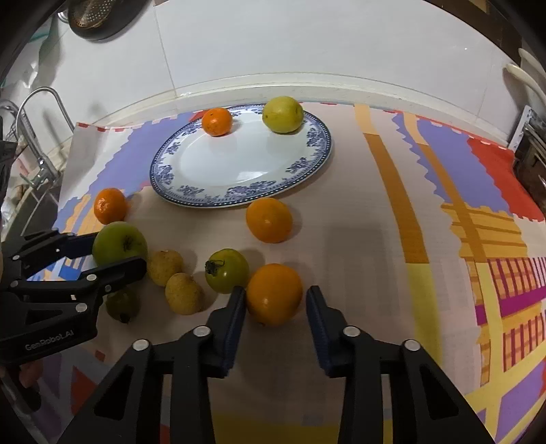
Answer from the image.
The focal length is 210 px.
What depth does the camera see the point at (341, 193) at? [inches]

7.1 inches

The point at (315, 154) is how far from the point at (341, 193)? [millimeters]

49 millimeters

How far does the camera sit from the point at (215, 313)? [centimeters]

9.1 centimeters

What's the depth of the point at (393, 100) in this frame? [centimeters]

24.5 centimeters

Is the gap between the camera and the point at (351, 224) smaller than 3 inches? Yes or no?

no

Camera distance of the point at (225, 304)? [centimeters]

13.0 centimeters

